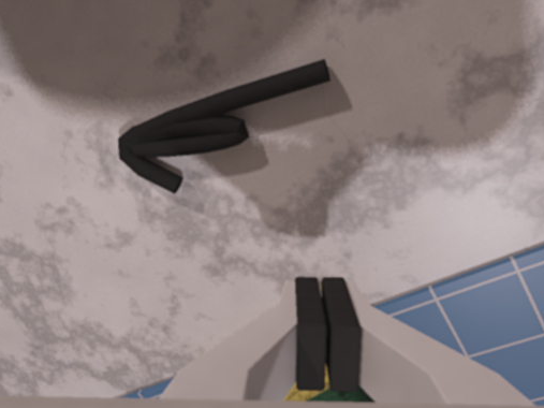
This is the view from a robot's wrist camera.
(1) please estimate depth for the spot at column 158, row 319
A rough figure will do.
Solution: ~7 in.
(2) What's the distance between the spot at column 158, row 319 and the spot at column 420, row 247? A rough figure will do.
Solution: ~4 in.
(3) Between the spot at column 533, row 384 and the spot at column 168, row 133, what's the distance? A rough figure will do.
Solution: ~6 in.
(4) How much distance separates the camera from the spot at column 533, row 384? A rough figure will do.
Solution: ~7 in.
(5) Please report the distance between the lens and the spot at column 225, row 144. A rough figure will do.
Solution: ~6 in.
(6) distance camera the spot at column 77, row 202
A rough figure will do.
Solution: ~7 in.
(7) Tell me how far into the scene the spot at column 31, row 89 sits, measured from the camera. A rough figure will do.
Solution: ~6 in.
